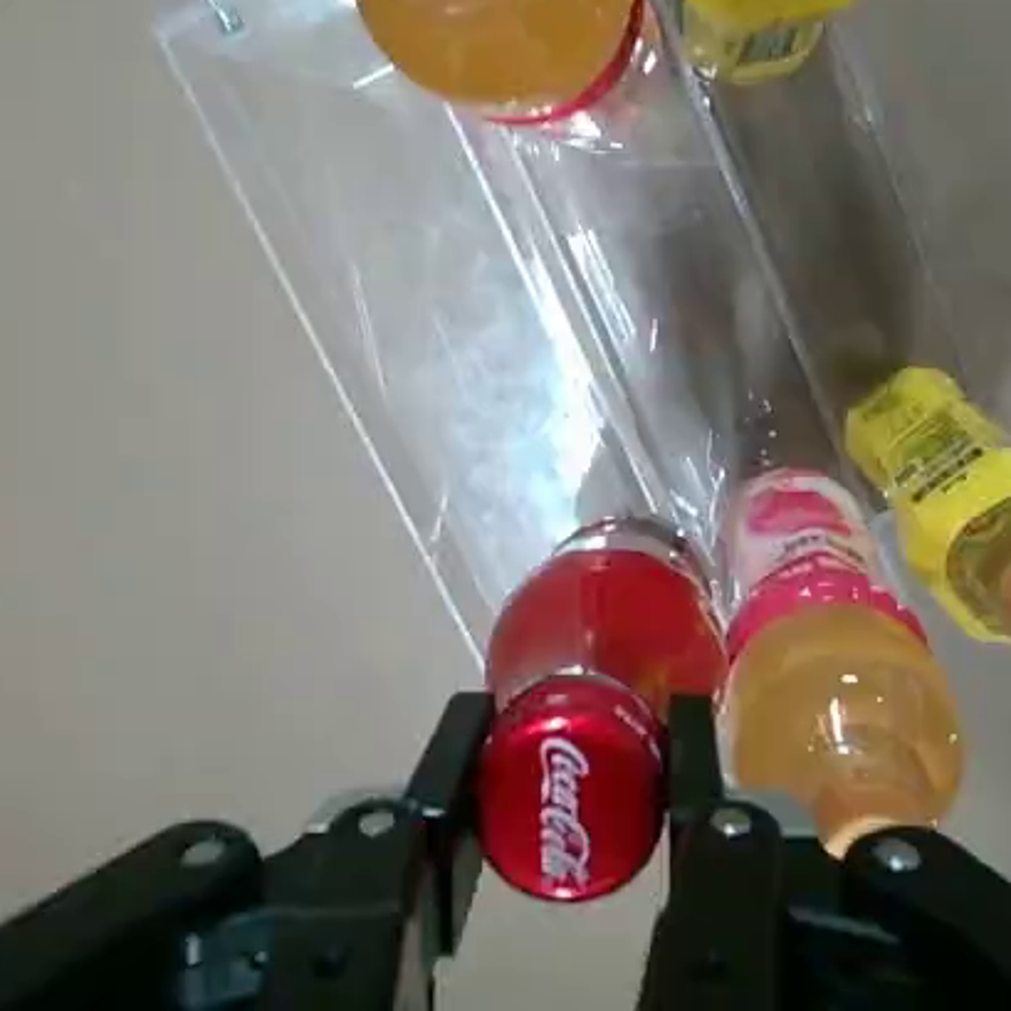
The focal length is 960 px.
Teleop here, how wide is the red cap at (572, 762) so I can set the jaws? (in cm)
About 2.4cm.
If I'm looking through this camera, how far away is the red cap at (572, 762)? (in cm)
About 12.1cm.
